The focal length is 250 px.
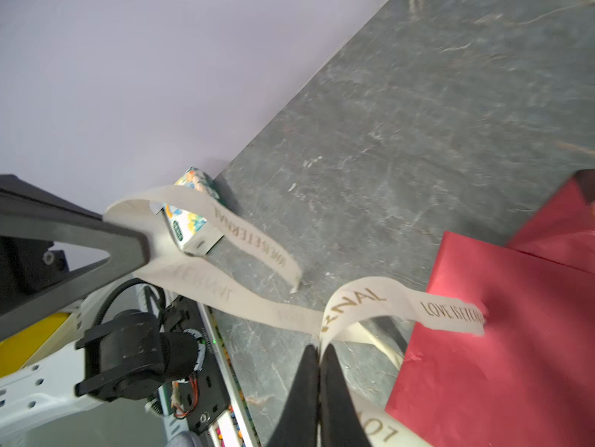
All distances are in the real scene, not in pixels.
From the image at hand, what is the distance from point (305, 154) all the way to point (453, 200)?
0.834 ft

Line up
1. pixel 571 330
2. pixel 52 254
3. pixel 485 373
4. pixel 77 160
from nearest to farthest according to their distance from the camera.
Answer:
pixel 52 254
pixel 571 330
pixel 485 373
pixel 77 160

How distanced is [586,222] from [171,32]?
1.862 feet

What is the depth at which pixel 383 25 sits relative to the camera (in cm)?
46.8

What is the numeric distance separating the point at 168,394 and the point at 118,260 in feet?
1.293

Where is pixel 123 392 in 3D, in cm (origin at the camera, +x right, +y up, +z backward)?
(-19.4, -17.6, -30.4)

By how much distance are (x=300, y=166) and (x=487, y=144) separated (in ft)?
0.930

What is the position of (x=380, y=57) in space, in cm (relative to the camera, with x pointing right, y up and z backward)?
(15.6, 28.8, -44.4)

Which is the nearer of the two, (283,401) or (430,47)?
(283,401)

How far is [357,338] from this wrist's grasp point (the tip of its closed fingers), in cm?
24.8

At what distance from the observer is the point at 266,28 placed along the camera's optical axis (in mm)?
461

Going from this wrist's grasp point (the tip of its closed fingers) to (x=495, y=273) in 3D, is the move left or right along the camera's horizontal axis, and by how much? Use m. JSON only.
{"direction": "right", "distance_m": 0.185}

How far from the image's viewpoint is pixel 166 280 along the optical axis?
15.1 cm

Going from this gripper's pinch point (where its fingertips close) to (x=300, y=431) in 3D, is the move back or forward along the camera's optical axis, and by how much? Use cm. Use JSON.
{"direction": "back", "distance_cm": 3.7}

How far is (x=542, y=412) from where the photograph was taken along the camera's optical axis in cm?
19.7

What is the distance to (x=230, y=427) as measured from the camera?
1.186 ft

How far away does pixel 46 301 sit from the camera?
127 millimetres

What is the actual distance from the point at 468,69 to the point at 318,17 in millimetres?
300

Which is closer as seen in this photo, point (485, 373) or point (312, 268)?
point (485, 373)

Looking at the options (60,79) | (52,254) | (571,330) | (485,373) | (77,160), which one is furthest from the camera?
(77,160)

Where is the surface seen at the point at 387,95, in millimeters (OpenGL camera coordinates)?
(155, 205, -411)

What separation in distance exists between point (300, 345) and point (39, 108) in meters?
0.498

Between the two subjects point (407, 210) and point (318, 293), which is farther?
point (318, 293)

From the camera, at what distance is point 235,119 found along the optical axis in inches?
20.64

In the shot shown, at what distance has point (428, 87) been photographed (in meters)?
0.379

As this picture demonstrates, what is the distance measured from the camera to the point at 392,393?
0.843 feet

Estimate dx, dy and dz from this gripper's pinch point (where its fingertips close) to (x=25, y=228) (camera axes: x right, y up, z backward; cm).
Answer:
(-12.1, 4.6, -2.0)
